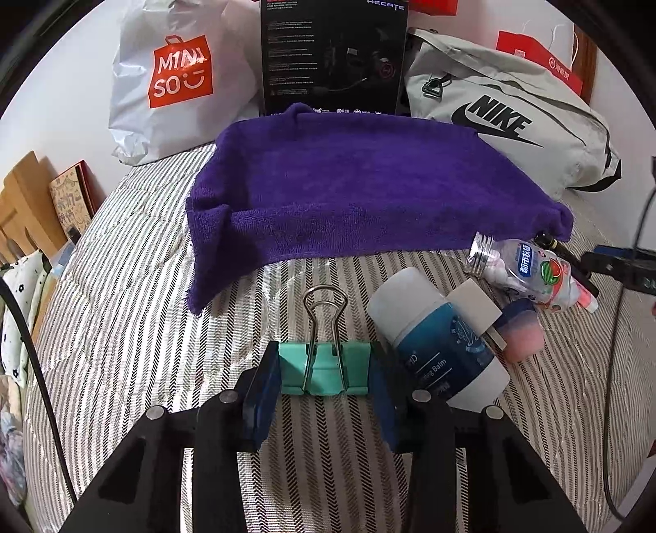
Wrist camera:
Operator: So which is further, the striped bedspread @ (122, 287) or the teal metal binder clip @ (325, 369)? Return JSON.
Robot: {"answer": "striped bedspread"}
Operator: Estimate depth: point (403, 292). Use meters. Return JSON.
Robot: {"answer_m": 0.111}
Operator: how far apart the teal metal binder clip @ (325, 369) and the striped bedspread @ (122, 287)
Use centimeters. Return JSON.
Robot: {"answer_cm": 16.9}
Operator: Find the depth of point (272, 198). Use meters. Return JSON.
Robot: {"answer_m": 0.199}
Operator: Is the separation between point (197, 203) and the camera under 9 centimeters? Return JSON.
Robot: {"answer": false}
